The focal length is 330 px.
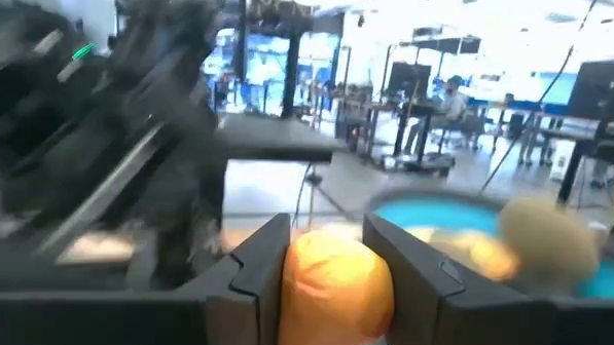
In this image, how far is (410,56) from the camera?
5.00 m

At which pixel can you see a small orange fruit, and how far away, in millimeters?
[334, 284], 74 millimeters

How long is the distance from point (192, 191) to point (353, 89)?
491.3 cm

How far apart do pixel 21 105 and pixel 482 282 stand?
0.711 ft

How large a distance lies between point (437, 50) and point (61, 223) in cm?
554.5

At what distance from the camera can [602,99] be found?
2285 mm

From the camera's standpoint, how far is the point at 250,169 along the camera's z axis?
12.541 ft

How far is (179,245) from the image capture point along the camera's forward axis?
1.592 feet

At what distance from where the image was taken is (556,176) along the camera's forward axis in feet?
16.71

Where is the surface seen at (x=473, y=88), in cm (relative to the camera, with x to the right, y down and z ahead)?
(250.9, -126.5, 502.3)

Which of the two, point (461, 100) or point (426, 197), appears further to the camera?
point (461, 100)

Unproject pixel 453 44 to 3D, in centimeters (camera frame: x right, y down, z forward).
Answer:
(215.3, -189.1, 490.4)

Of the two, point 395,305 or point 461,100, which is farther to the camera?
point 461,100

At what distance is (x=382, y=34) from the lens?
16.221 ft

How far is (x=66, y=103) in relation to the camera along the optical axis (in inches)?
7.09

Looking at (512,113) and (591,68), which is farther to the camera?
(512,113)

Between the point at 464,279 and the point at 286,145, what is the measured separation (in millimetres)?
831

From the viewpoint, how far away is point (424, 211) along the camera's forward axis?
330mm
